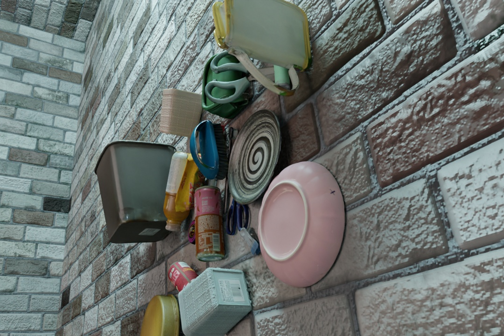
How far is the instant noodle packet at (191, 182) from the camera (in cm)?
94.8
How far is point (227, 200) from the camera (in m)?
0.87
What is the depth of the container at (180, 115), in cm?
108.5
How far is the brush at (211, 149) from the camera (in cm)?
88.9
